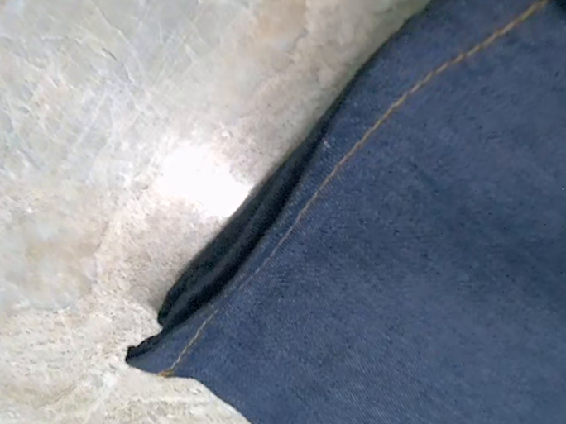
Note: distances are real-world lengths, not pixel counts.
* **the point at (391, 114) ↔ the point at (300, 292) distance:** 6.3 centimetres
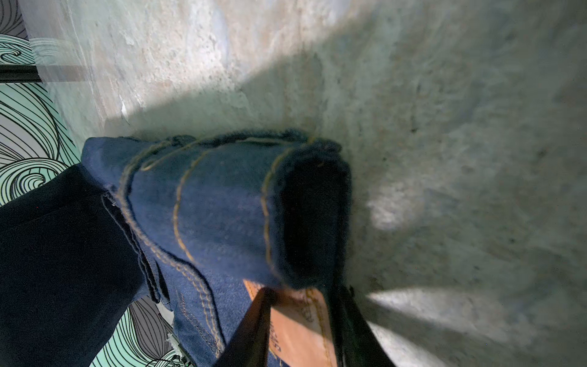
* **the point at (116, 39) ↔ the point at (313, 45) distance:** 18.3 centimetres
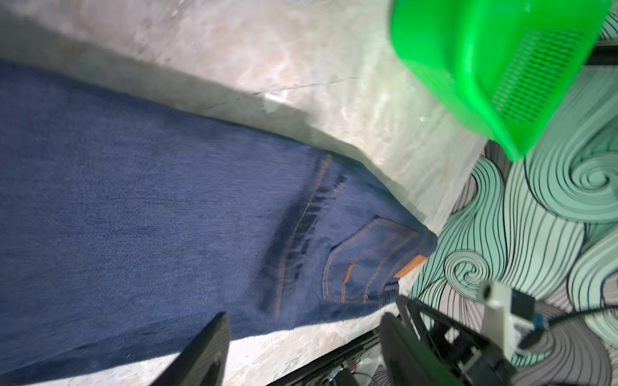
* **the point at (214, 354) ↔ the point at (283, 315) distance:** 21.2 centimetres
